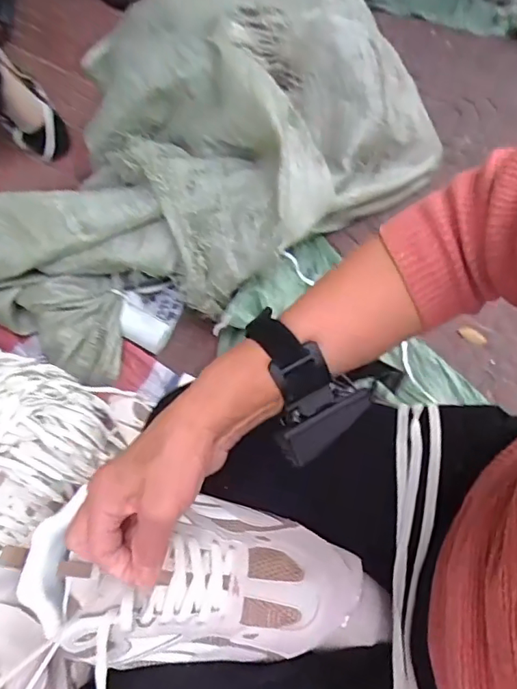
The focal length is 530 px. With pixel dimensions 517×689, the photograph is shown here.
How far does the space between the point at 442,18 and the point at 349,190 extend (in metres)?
0.727

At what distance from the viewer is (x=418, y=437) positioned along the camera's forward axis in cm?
44.8

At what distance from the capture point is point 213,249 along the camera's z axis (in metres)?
0.822

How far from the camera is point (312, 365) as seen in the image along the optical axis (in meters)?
0.338

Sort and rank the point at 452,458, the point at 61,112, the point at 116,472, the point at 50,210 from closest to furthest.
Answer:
the point at 116,472 → the point at 452,458 → the point at 50,210 → the point at 61,112

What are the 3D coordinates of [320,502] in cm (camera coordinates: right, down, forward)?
(6.1, 15.7, 51.3)

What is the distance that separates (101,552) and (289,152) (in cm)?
65.5

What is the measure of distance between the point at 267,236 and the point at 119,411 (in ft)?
1.101

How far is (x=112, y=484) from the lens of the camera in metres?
0.318

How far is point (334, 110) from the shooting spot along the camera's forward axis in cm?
96.3

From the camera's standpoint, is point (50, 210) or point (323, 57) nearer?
point (50, 210)

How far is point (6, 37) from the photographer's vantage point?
4.239 ft

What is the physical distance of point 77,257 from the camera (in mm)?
839

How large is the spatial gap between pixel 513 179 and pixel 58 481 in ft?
1.641

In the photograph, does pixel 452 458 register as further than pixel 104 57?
No

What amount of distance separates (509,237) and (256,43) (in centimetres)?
73.3

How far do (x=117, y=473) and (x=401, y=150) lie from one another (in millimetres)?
921

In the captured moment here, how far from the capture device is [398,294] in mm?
336

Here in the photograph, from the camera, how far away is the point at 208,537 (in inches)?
15.81

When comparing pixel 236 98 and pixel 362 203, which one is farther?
pixel 362 203

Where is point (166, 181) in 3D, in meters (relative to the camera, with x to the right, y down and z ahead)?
(-0.136, -0.237, 0.811)

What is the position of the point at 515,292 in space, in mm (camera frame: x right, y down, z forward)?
(155, -30, 323)

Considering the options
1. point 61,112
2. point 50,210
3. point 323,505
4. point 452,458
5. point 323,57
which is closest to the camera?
point 452,458
